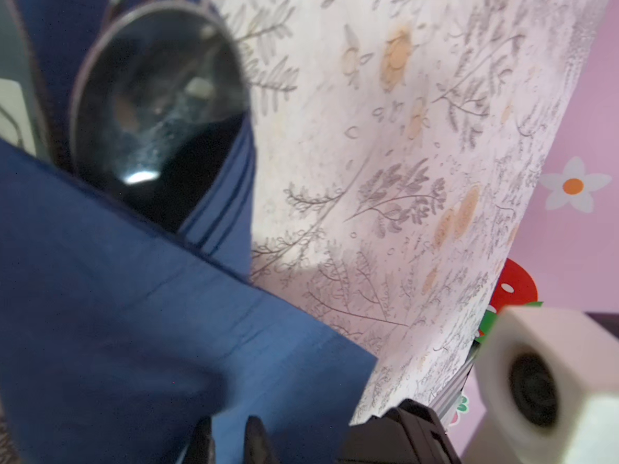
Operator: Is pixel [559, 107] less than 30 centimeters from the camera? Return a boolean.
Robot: False
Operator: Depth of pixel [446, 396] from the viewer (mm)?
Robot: 540 millimeters
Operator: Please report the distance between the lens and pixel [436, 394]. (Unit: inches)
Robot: 18.7 inches
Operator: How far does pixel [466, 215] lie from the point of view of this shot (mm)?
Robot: 295 millimeters
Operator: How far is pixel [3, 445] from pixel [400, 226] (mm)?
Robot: 184 millimeters
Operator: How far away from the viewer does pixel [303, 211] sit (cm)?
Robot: 12.8 centimeters
